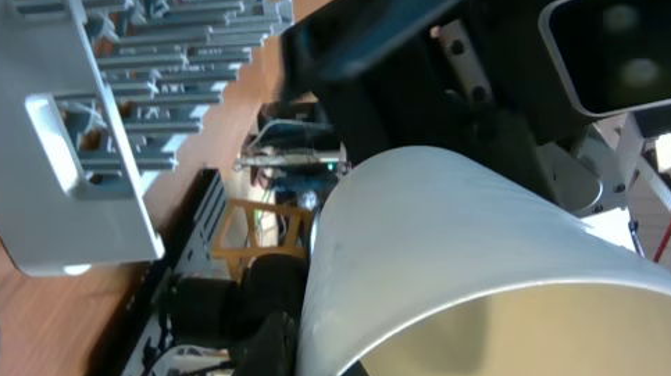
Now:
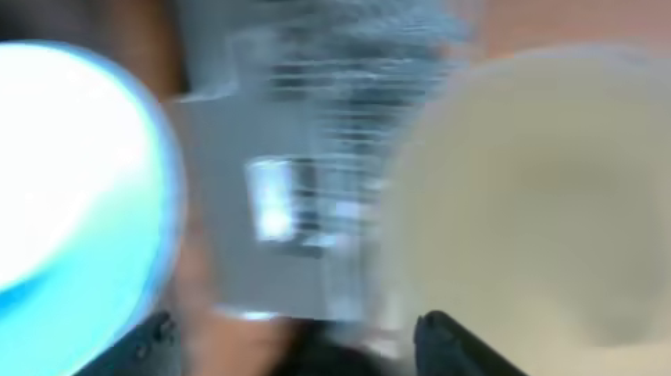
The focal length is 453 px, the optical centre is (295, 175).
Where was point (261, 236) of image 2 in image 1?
[56, 185]
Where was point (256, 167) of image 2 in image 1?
[30, 108]
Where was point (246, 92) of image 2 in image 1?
out of view
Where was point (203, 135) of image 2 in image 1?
out of view
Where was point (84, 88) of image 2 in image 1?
out of view
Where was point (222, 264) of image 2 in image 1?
[21, 221]
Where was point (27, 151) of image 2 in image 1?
out of view
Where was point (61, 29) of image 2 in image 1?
out of view
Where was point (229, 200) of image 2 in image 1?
[9, 149]
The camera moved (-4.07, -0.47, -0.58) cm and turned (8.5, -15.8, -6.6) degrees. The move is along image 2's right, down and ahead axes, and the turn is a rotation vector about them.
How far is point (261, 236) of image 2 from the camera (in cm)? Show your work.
Match in image 1: (56, 185)
Lens distortion: small
Corrected for the turn = (56, 185) rotated by (-8.5, 15.8, 6.6) degrees = (194, 230)
Shift in x = 194 - 261 = -67 px
Pixels from centre = 194 - 295 = -101 px
Depth = (focal length * move right - pixels from centre * move ahead) / shift = (453 * (-4.07) - (-101) * (-0.58)) / (-67) = (-1843.71 - 58.58) / (-67) = -1902.29 / (-67) = 28.4 cm
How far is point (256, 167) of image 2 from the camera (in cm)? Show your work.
Match in image 1: (30, 108)
Lens distortion: small
Corrected for the turn = (30, 108) rotated by (-8.5, 15.8, 6.6) degrees = (184, 160)
Shift in x = 184 - 256 = -72 px
Pixels from centre = 184 - 295 = -111 px
Depth = (focal length * move right - pixels from centre * move ahead) / shift = (453 * (-4.07) - (-111) * (-0.58)) / (-72) = (-1843.71 - 64.38) / (-72) = -1908.09 / (-72) = 26.5 cm
